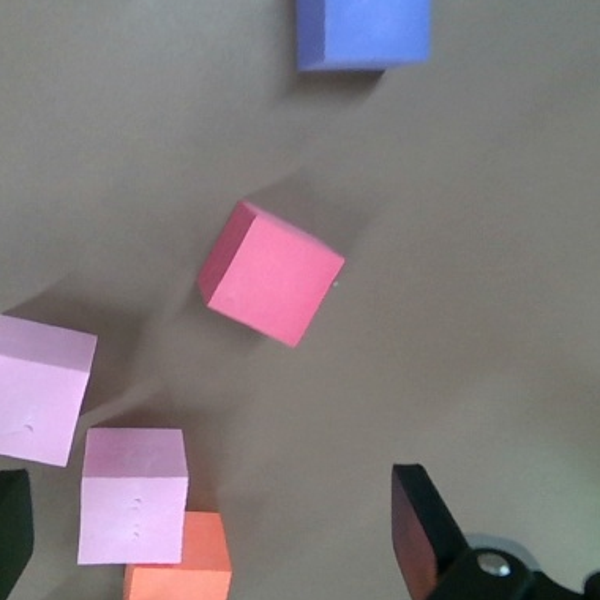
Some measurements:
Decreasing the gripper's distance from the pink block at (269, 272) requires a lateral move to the right.
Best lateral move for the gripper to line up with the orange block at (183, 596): left.
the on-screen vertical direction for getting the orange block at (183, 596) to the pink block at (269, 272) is up
